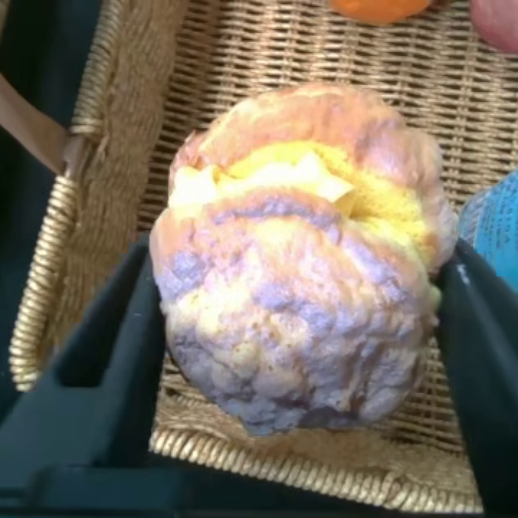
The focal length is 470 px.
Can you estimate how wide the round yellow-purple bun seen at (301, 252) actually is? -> 6.2 cm
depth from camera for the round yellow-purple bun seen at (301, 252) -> 8.2 cm
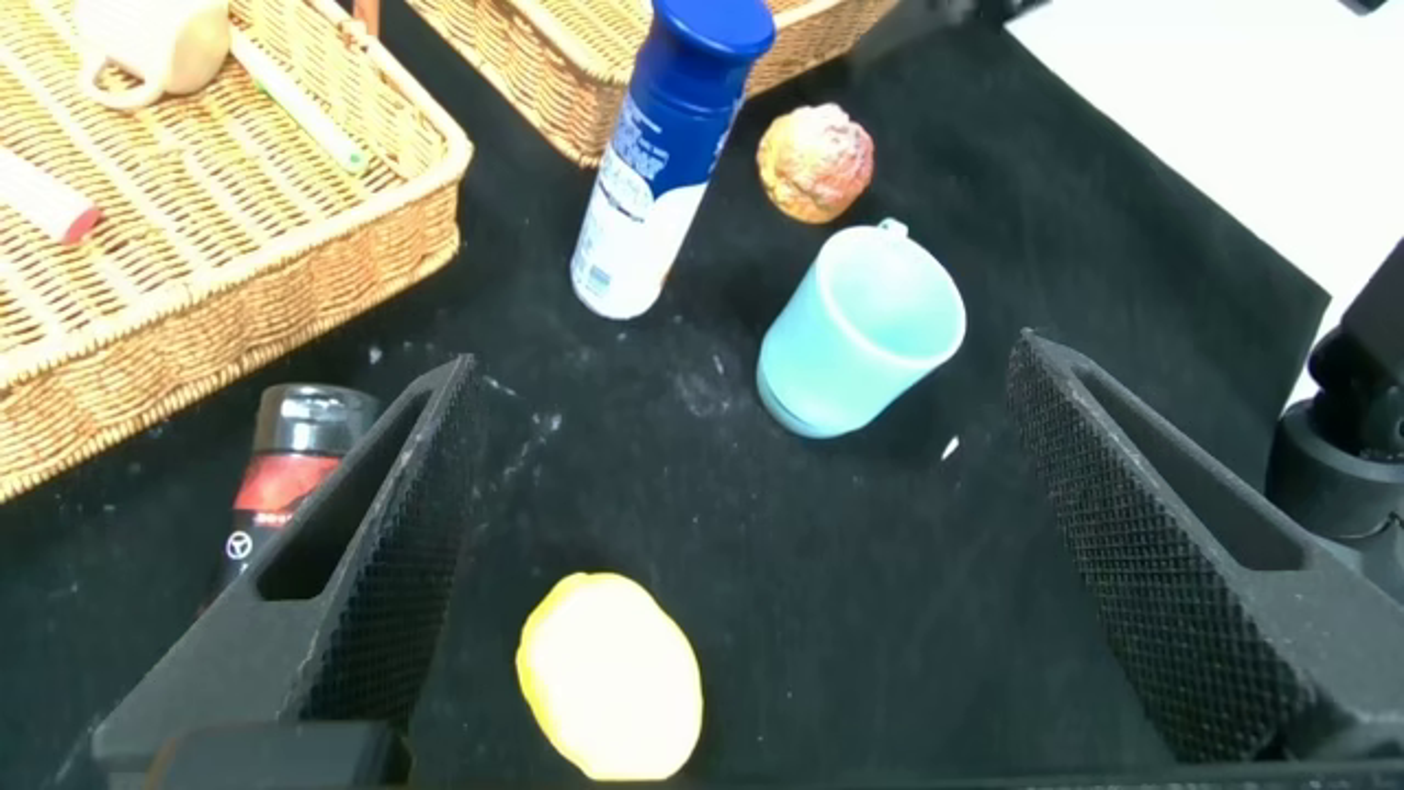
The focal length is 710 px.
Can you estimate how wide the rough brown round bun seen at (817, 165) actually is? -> 7.3 cm
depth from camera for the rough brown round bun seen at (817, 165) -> 45.3 cm
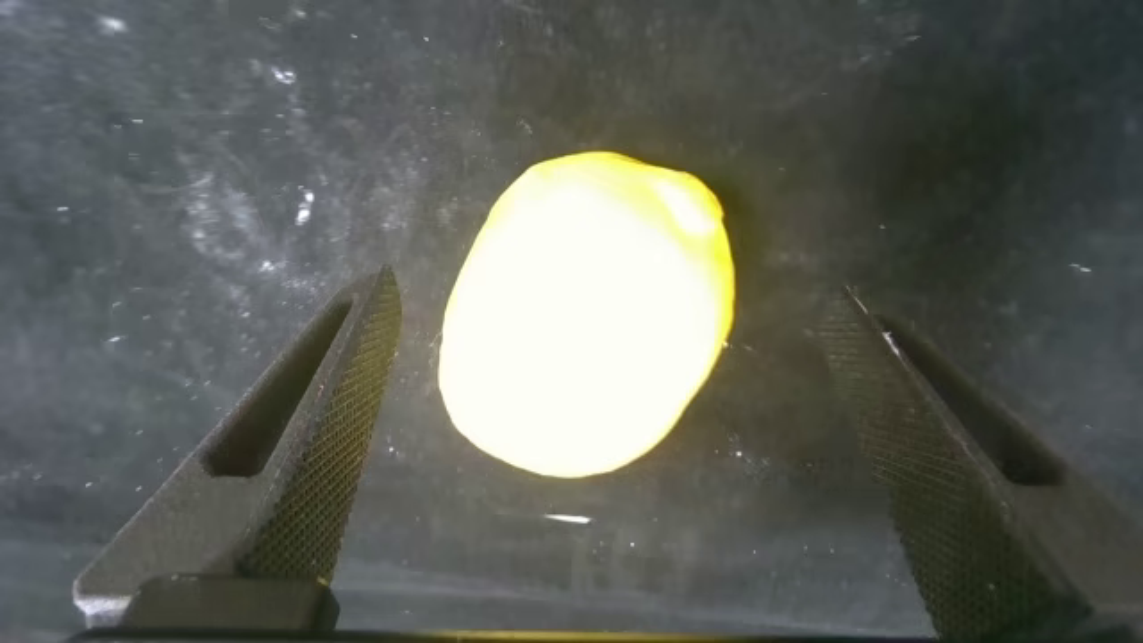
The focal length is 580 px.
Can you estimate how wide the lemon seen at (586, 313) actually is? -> 5.6 cm
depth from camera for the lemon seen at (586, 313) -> 11.2 cm
